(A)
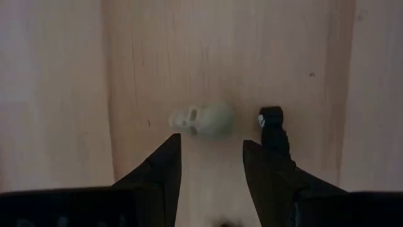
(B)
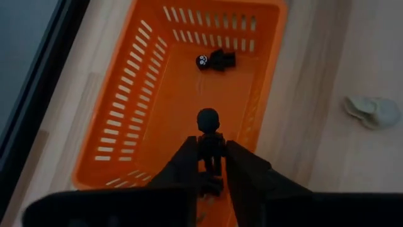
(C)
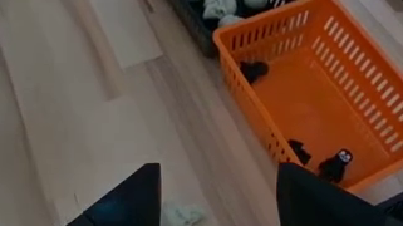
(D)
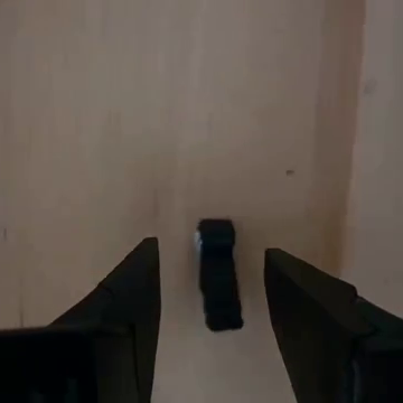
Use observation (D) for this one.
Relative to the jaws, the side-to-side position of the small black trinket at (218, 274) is 0.004 metres left.
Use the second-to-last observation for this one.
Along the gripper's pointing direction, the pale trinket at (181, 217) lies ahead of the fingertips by 0.160 metres.
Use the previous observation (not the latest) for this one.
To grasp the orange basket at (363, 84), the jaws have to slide right.
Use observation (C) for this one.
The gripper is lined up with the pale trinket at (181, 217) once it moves 0.008 metres left and 0.125 metres down.
